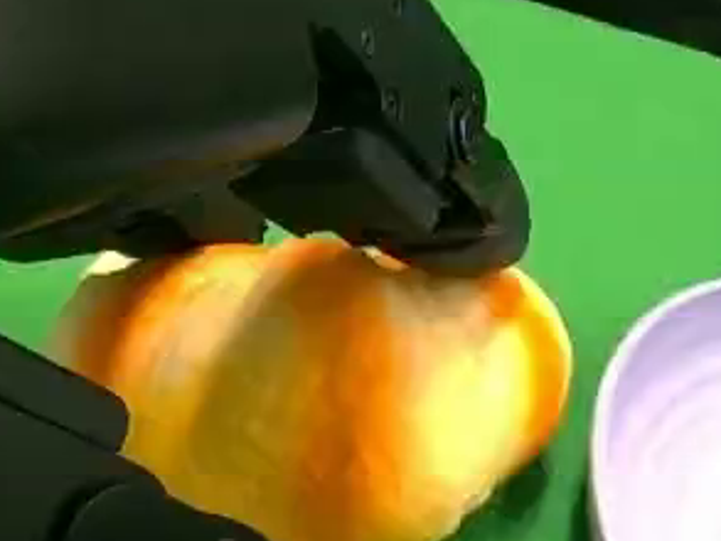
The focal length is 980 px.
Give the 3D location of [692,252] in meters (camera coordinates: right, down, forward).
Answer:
(0.108, -0.005, 0.323)

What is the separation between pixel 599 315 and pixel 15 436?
21.5cm

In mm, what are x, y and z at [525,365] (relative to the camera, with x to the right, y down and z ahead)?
(30, 18, 178)

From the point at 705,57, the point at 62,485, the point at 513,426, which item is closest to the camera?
the point at 62,485

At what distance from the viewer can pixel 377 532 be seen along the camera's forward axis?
0.486 feet

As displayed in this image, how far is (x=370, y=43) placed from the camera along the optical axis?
117mm

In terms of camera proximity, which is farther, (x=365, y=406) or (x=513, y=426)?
(x=513, y=426)

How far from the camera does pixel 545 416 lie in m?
0.186

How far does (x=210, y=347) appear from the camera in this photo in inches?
5.89

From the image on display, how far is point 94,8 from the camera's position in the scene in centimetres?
7.3

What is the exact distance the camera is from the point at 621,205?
0.339 meters

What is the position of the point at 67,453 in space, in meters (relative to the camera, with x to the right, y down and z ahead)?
(-0.029, 0.018, 0.094)

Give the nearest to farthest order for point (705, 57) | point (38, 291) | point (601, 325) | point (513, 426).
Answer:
1. point (513, 426)
2. point (38, 291)
3. point (601, 325)
4. point (705, 57)

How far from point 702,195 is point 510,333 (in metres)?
0.212

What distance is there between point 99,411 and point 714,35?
0.789 m

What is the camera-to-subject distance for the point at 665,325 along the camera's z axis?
0.788ft

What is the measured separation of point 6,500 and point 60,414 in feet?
0.043

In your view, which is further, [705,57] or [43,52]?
[705,57]

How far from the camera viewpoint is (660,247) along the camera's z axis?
1.052 feet

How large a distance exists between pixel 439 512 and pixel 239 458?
34 millimetres

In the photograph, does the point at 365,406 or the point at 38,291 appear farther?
the point at 38,291

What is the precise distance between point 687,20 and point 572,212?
0.539m

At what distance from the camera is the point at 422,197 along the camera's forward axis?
13.0 cm
